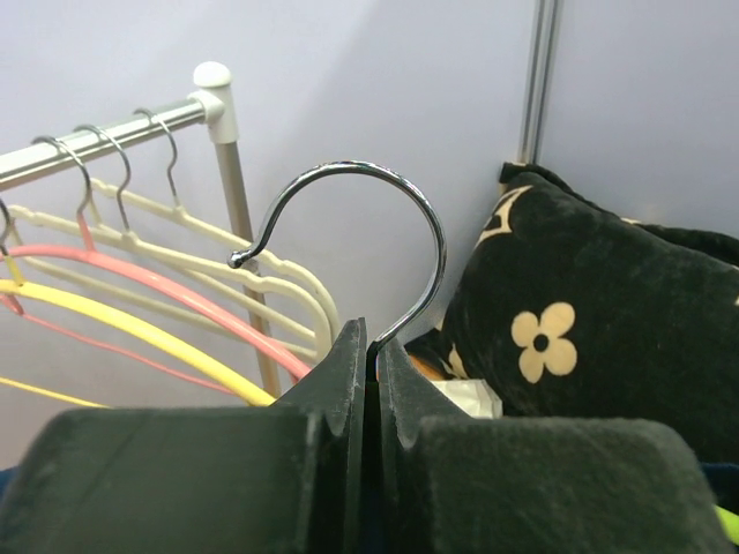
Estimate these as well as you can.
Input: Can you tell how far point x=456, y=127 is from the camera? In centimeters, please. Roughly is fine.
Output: 74
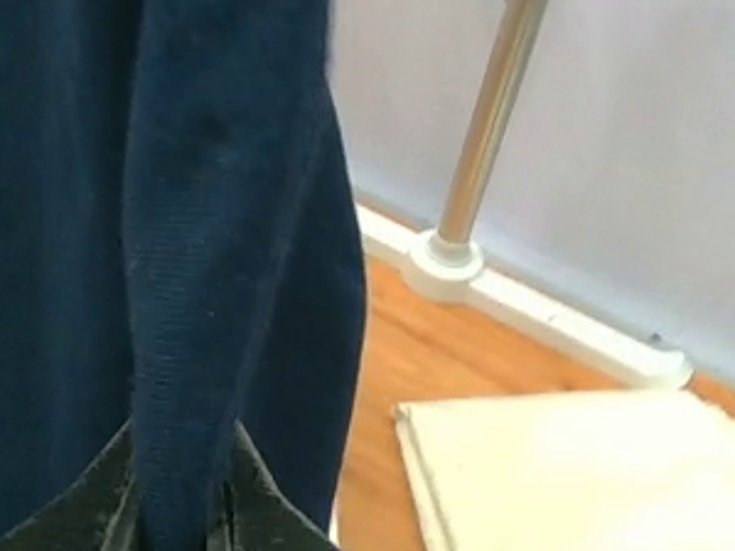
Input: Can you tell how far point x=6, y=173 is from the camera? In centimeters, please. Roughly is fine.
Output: 17
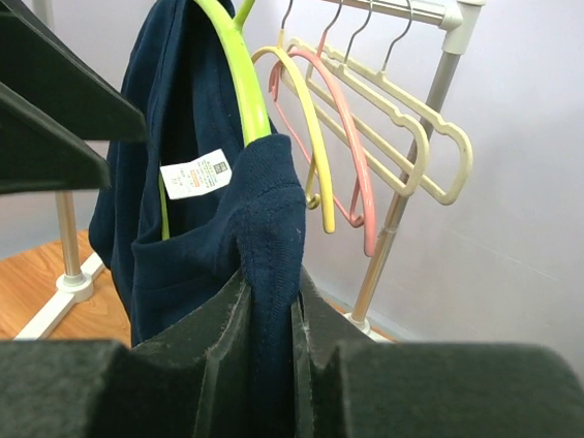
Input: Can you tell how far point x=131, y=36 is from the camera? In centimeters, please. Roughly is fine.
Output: 82
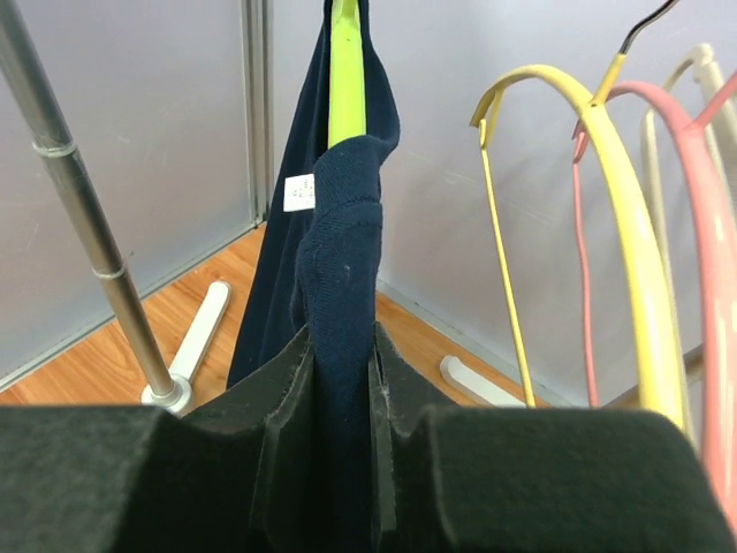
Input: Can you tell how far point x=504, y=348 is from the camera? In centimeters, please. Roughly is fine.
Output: 67
